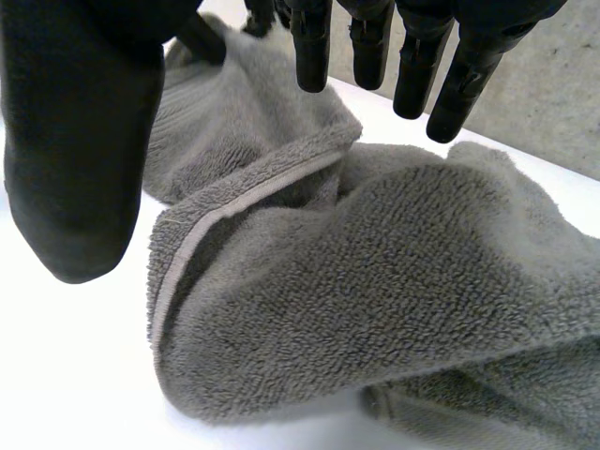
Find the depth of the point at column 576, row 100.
approximately 55.8 centimetres
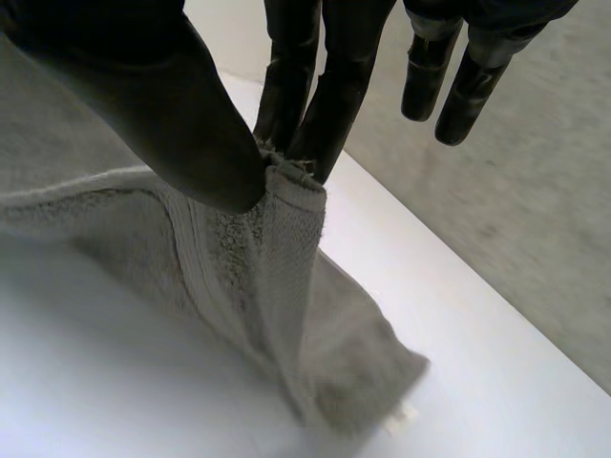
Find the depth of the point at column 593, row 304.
approximately 55.9 centimetres
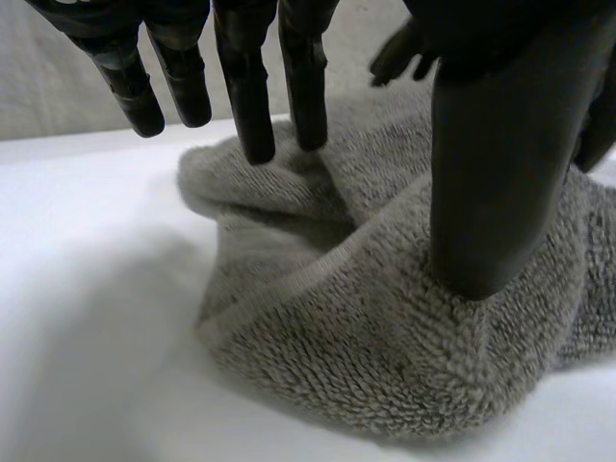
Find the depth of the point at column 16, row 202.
approximately 28.2 centimetres
